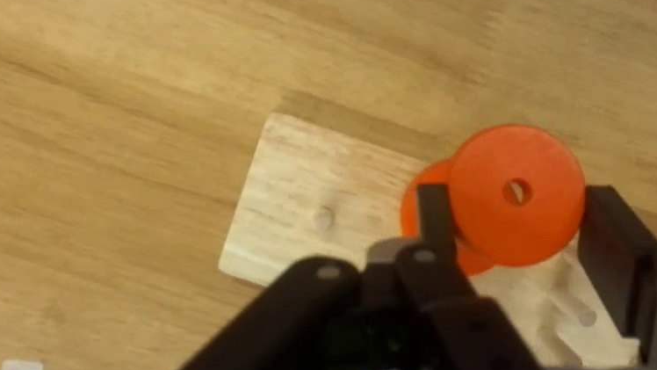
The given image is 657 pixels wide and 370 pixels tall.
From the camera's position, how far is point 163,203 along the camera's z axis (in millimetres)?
220

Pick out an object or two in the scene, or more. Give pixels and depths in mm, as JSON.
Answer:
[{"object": "pale wooden holder", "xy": [298, 168], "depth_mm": 217}]

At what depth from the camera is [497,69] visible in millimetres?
213

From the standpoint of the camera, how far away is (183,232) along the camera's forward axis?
220 mm

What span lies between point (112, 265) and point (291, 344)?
0.14 meters

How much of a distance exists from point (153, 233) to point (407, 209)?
8.7cm

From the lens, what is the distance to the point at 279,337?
10.3 centimetres

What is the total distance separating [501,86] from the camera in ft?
0.70

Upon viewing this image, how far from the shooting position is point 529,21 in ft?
0.69

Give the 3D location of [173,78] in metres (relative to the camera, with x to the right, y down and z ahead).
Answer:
(-0.050, -0.035, 0.217)

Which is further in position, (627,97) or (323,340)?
(627,97)

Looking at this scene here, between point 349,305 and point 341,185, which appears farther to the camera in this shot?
point 341,185

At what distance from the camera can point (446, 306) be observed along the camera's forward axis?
10.1 cm

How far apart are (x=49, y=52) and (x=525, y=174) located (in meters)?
0.16

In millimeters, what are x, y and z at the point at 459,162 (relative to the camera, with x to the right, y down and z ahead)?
(33, -6, 160)

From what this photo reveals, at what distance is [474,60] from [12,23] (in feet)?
0.49

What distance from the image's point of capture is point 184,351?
22.3 centimetres
